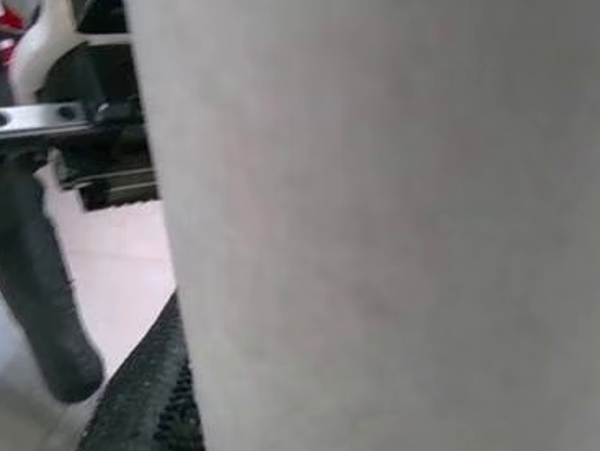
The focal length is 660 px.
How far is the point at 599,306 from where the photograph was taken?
1.83 inches

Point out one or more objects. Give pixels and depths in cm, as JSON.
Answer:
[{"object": "leg", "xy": [463, 159], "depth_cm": 4.2}]

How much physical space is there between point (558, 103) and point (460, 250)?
0.012 m

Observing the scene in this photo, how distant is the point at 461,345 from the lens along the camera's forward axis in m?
0.048

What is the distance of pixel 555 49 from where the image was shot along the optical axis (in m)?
0.038

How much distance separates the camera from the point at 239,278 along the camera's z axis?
0.173 ft

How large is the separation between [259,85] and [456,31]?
0.044 feet

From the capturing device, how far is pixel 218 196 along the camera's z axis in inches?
1.98

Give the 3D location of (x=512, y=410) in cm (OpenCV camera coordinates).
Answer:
(1.6, 1.4, 5.1)

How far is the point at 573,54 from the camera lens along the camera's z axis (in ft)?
0.126

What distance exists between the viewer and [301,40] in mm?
41

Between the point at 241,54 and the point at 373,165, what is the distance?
1.1 centimetres

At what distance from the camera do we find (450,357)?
4.9 cm

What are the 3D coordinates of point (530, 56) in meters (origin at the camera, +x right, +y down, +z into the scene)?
(0.014, -0.010, 0.039)
